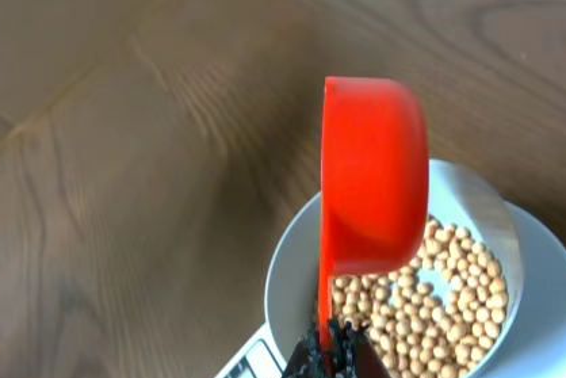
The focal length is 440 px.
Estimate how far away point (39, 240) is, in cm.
54.7
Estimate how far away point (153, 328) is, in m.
0.37
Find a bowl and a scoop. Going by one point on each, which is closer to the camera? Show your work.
Bowl: at (465, 203), depth ≈ 21.0 cm
Scoop: at (374, 133), depth ≈ 11.8 cm
Compare the depths: 11.8 < 21.0
Answer: scoop
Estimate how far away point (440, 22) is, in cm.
40.1
